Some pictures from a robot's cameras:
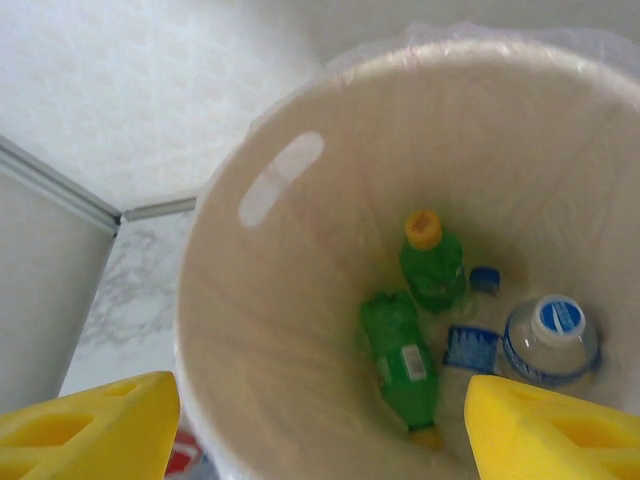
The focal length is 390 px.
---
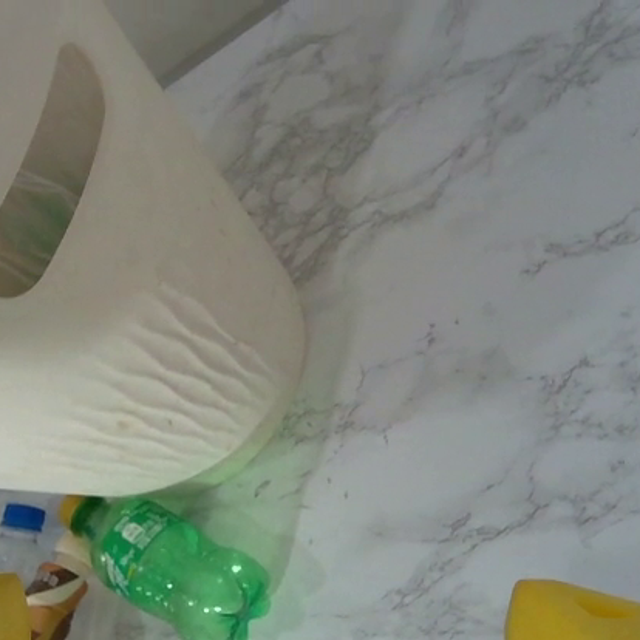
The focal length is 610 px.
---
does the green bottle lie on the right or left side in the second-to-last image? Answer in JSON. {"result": "right"}
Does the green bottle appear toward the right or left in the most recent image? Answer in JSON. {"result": "left"}
